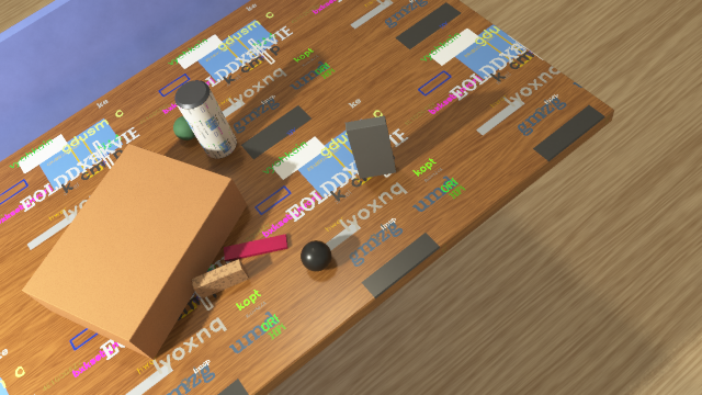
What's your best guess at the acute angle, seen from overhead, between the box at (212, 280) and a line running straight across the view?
21°
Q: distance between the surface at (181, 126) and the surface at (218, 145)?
7.9 centimetres
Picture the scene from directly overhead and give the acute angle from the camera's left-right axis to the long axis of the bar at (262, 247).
8°
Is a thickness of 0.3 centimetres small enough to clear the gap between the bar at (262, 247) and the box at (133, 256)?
yes
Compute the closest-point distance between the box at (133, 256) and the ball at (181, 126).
6.3 centimetres
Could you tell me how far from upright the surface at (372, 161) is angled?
0°
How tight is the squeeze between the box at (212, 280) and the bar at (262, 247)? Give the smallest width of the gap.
1.9 centimetres
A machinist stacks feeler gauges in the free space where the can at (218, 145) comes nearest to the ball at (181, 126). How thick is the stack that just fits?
1.7 centimetres
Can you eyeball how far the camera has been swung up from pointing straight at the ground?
33°
